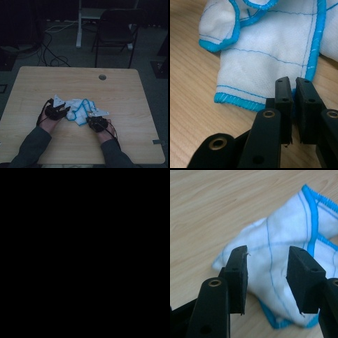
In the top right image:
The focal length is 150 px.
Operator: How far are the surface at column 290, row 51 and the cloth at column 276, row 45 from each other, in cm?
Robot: Approximately 1.1 cm.
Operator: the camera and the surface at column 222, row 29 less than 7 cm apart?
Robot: Nope.
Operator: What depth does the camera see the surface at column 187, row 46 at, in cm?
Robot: Approximately 16.2 cm.
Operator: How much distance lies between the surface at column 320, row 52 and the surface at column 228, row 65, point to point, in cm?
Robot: Approximately 7.4 cm.
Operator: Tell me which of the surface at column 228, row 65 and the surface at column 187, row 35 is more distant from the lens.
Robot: The surface at column 187, row 35.
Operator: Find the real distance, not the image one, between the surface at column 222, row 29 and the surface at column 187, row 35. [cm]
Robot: Approximately 7.0 cm.
